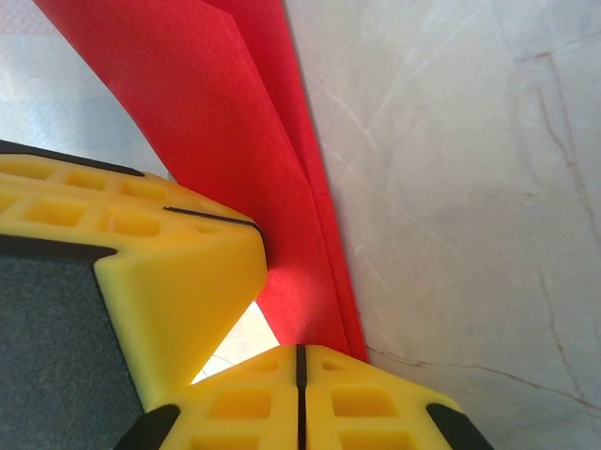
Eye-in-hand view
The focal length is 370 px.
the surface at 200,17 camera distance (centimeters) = 7.6
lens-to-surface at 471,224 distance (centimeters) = 6.2
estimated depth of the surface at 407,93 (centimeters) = 6.1
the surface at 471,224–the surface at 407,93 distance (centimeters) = 2.5
